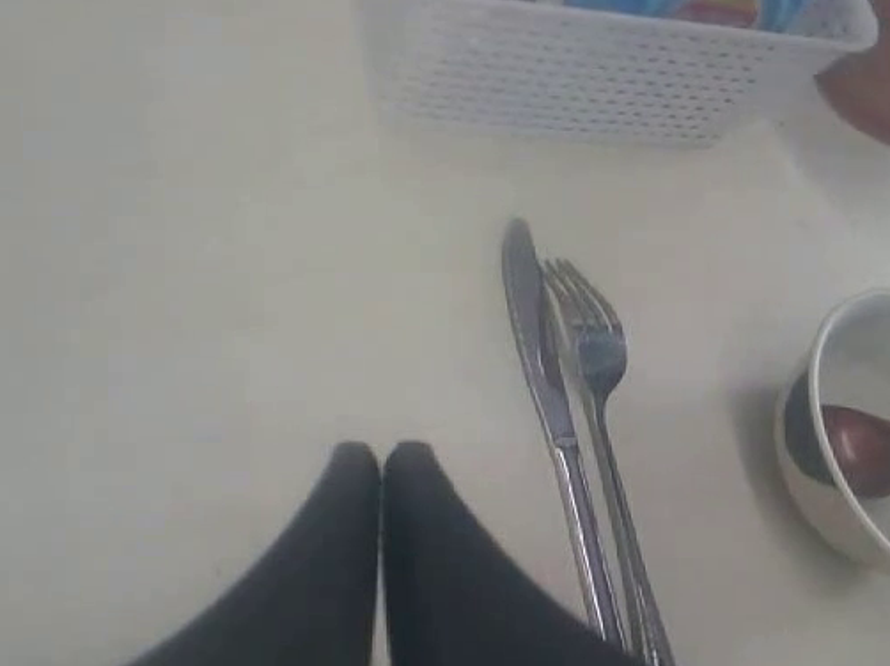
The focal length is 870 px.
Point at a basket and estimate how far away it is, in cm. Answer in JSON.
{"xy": [456, 55], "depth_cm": 35.5}
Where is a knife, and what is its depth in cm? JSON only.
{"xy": [530, 319], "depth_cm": 37.0}
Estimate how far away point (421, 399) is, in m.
0.349
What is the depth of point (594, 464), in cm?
35.5
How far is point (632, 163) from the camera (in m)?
0.447
